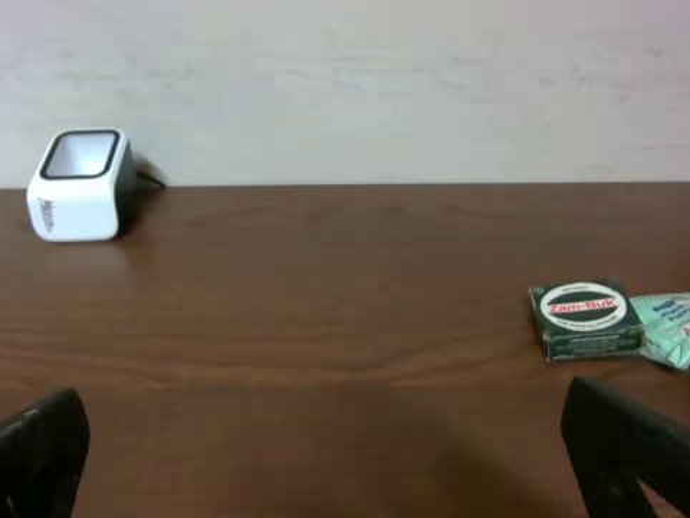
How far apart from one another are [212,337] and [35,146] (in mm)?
416

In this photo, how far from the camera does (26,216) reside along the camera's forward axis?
1.750ft

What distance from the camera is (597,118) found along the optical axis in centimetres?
60.3

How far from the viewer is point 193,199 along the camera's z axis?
1.898 feet

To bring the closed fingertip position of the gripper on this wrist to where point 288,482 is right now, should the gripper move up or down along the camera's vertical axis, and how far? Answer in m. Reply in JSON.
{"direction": "down", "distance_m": 0.091}

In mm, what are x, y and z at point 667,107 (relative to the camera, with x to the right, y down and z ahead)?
(401, -189, 602)

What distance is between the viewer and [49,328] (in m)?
0.364

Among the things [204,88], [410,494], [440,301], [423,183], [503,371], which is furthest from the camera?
[423,183]

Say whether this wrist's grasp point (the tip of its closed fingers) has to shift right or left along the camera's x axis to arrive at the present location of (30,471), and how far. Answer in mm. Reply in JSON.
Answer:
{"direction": "left", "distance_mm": 45}

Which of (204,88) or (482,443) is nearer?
(482,443)

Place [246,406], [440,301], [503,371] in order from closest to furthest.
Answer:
[246,406] → [503,371] → [440,301]

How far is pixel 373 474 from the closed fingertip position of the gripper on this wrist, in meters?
0.195

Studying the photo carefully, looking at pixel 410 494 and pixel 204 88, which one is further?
pixel 204 88

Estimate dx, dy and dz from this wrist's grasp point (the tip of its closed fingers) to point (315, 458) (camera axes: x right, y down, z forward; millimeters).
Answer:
(-12, 83, 180)

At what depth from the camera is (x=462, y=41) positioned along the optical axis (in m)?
0.546

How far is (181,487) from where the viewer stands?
0.255 metres

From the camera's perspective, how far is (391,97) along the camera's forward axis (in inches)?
22.51

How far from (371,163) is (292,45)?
0.570 ft

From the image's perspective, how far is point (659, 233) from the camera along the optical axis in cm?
52.0

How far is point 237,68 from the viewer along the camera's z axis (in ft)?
1.777

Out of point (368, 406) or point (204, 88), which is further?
point (204, 88)

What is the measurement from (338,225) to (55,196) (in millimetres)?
295

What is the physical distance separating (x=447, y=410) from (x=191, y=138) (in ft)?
1.488

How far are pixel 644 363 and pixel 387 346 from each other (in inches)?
7.29

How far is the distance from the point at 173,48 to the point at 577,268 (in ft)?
1.626

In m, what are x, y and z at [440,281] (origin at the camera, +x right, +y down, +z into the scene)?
(0.087, 0.020, 0.435)

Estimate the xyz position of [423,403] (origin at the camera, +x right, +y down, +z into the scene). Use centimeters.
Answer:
(5.1, 9.5, 31.1)
